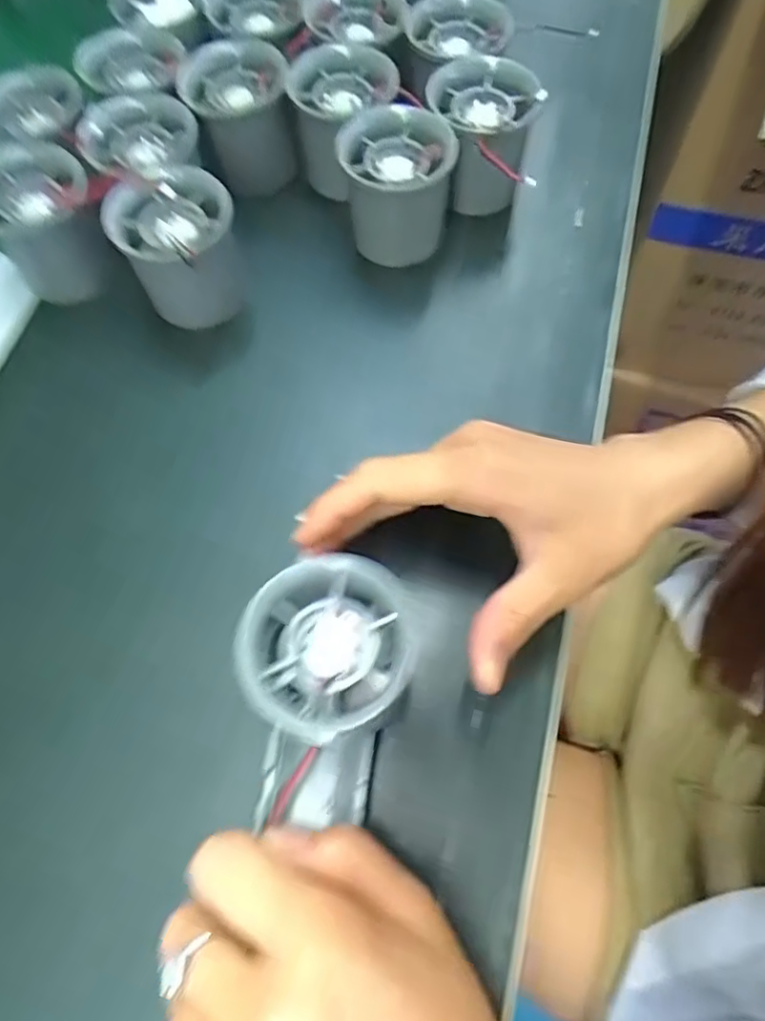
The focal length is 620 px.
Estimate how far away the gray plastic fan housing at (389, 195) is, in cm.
31.5
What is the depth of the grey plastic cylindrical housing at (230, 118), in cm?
32.9
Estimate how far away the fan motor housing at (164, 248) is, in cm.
30.0
